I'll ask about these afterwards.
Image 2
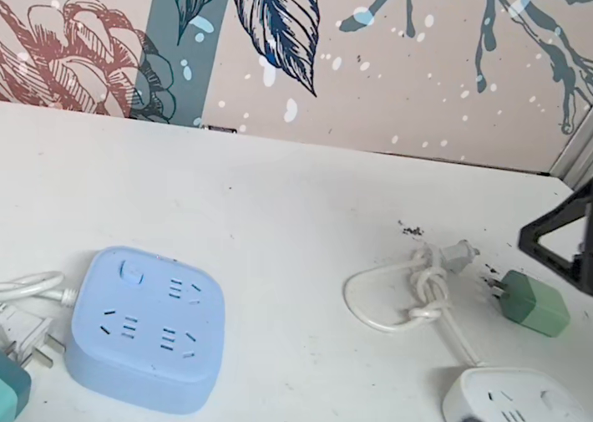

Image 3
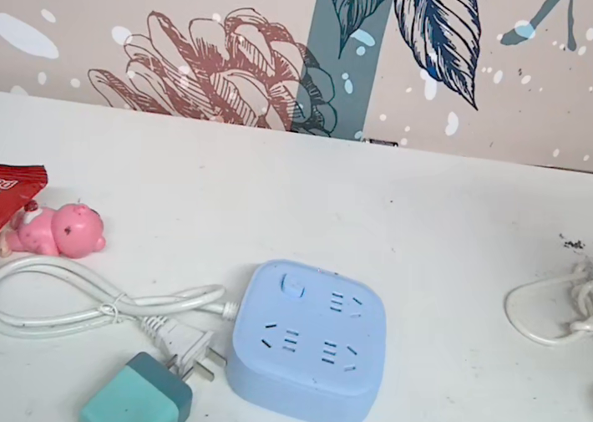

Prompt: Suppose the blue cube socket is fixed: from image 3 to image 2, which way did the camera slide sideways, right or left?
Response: right

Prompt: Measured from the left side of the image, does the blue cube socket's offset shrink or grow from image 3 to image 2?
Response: shrink

